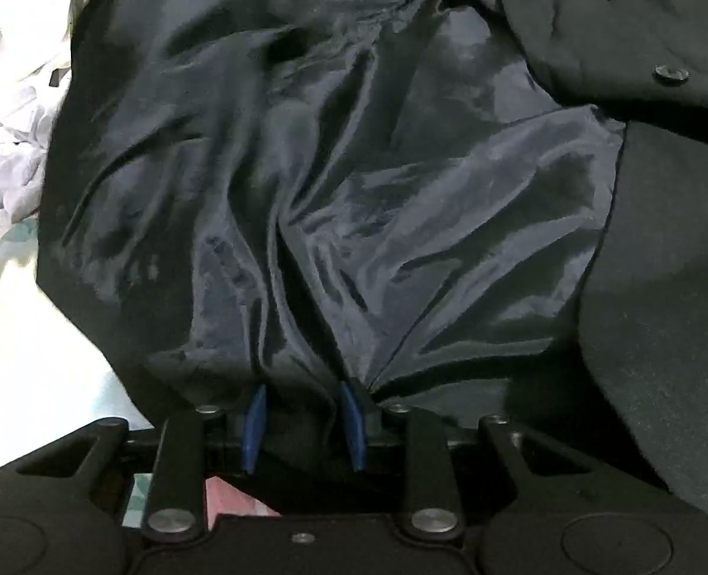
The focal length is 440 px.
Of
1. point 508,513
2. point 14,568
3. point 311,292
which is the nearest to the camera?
point 14,568

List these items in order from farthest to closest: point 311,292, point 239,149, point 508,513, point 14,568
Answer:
point 239,149, point 311,292, point 508,513, point 14,568

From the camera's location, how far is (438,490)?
64 mm

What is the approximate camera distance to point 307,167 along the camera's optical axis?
18.1 centimetres

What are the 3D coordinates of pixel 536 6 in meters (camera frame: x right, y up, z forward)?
(0.140, 0.203, 0.259)

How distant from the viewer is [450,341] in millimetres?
138

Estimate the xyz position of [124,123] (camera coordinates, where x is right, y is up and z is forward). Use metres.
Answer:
(-0.107, 0.080, 0.183)

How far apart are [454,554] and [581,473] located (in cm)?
3.3

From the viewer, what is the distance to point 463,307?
0.143 metres

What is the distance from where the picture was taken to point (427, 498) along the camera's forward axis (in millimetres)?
62

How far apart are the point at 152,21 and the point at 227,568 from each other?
0.259 metres

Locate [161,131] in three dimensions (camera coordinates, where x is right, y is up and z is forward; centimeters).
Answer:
(-8.7, 7.2, 18.2)

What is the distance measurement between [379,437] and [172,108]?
0.176 m

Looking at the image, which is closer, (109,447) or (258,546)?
(258,546)

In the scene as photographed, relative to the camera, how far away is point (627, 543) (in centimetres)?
4.6

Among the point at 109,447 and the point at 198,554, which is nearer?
the point at 198,554

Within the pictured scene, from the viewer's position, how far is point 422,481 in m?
0.067

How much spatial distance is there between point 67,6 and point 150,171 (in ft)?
1.151

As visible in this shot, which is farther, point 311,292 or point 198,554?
point 311,292

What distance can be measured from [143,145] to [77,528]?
0.175 metres

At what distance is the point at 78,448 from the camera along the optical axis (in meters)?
0.071

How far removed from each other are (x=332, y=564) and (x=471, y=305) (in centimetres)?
10.7

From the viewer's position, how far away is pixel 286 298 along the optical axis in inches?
5.81
